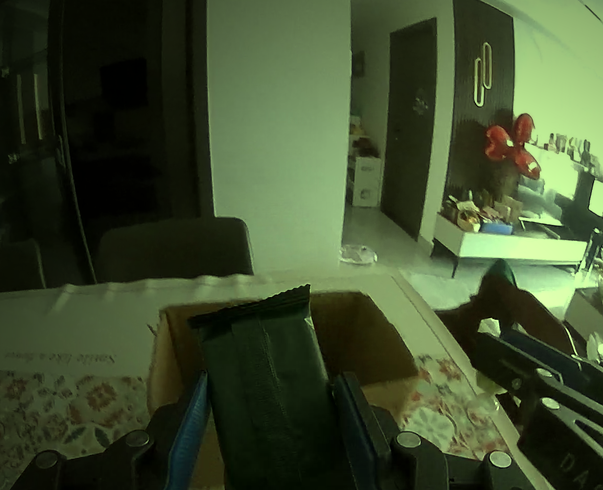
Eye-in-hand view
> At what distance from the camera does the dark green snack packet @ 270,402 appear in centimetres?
About 10.4cm.
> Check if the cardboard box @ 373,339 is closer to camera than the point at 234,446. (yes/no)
No.
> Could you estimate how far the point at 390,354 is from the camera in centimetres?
About 30.4cm.
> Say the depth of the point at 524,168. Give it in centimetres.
About 202.7cm.
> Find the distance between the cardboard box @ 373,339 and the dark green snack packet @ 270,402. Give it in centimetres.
About 26.2cm.
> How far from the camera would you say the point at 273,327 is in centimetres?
About 12.5cm.
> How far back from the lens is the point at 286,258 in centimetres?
About 155.9cm.
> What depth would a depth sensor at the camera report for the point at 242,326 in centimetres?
About 12.5cm.
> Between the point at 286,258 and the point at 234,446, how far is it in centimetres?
About 146.5cm.
